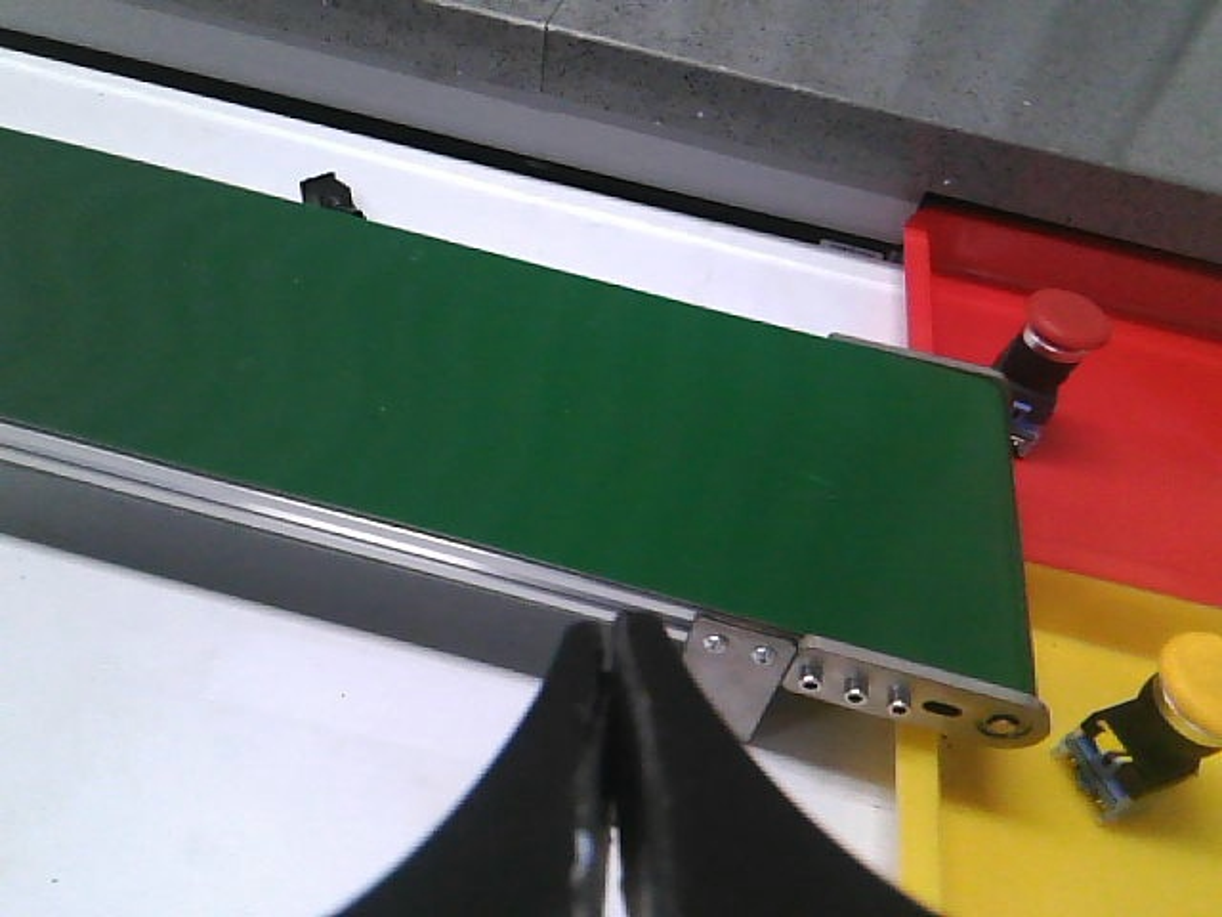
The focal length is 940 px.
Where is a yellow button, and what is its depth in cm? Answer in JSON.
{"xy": [1190, 660], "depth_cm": 30.1}
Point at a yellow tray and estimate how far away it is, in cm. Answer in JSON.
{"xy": [1003, 839], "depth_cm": 33.0}
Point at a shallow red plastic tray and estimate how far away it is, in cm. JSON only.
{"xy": [1121, 478], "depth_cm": 45.9}
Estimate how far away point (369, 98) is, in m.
0.571
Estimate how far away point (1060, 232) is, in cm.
52.9
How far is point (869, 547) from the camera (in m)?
0.324
